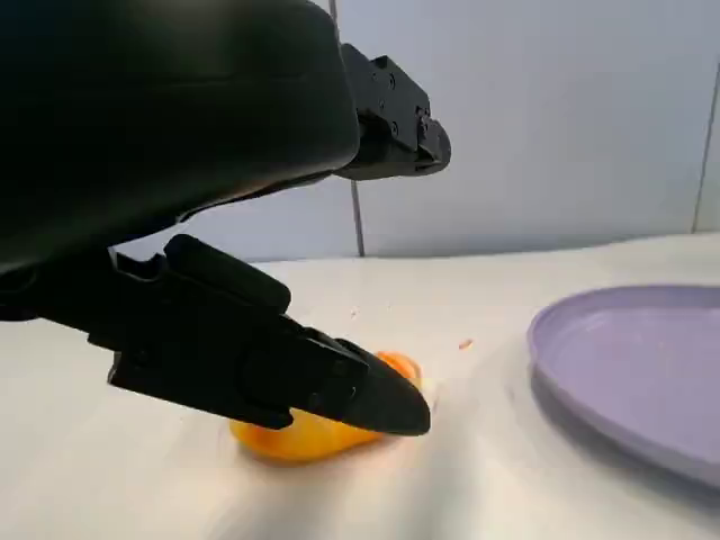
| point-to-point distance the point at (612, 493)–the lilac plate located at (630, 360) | 112 mm |
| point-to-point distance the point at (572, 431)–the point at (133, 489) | 216 mm |
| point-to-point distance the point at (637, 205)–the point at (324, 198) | 374 mm |
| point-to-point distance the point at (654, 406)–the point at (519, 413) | 67 mm |
